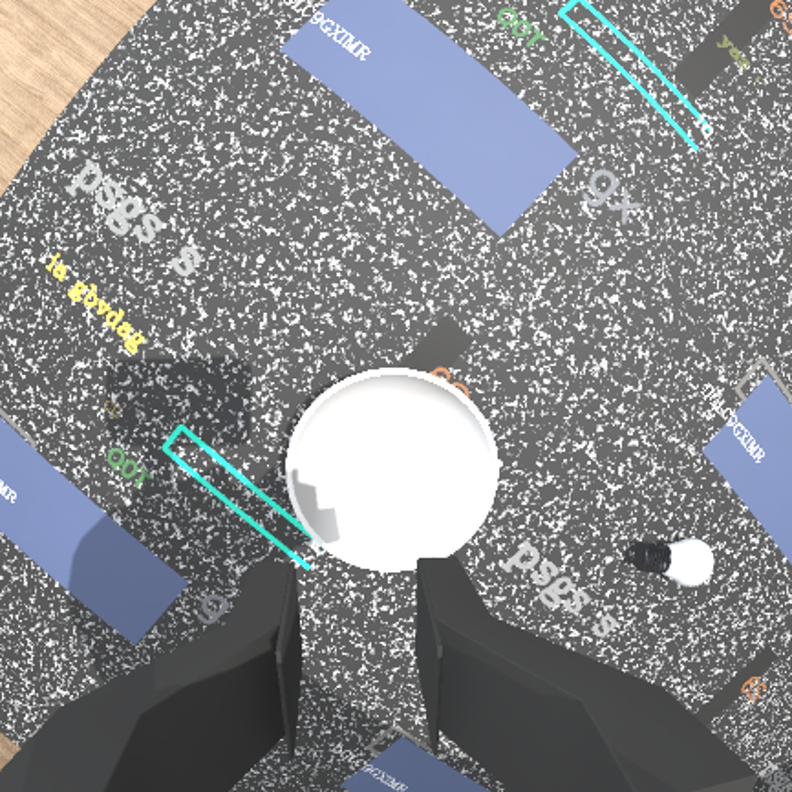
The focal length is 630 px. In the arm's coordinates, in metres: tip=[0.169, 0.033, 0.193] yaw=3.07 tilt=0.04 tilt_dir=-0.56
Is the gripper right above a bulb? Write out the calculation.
Bulb: pixel (677, 560)
Where the gripper would land: (366, 405)
Error right in the image ≈ 0.173 m
Error up in the image ≈ -0.087 m
Image right, in the arm's axes = (cos(yaw), sin(yaw)) = (cos(3.07), sin(3.07)) = (-0.997, 0.072)
Image up, in the arm's axes = (-sin(yaw), cos(yaw)) = (-0.072, -0.997)
Move = error right * image right + error up * image up = 0.173 * (-0.997, 0.072) + (-0.087) * (-0.072, -0.997) = (-0.166, 0.099) m
New position = tip + move = (0.169, 0.033) + (-0.166, 0.099) = (0.003, 0.132) m
Distance to move = sqrt((-0.166)^2 + 0.099^2) = 0.193 m
Lined up (within 0.02 m)? 0.193 >= 0.02, so no
